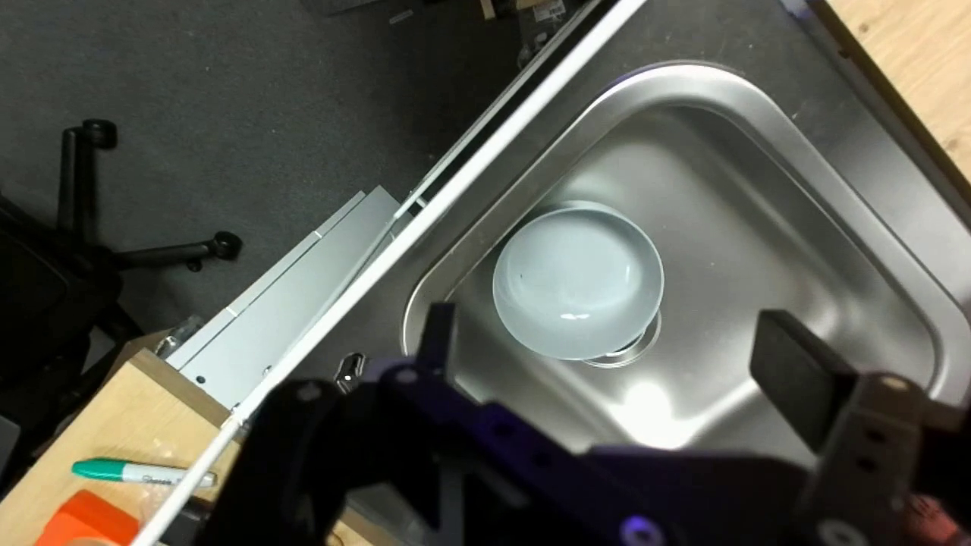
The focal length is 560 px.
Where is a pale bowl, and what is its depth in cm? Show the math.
Position in the image: (579, 281)
Edge pixels: (533, 351), (623, 216)
Size in the image = √((623 - 533)² + (351 - 216)²) = 162 px
Real size ≈ 17.7 cm
Depth = focal length × real size / size in the image = 560 × 17.7 / 162 = 61.2 cm
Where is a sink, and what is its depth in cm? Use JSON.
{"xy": [727, 204], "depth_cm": 59.7}
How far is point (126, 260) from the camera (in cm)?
142.7
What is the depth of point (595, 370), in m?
0.69
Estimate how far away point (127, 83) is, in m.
1.35
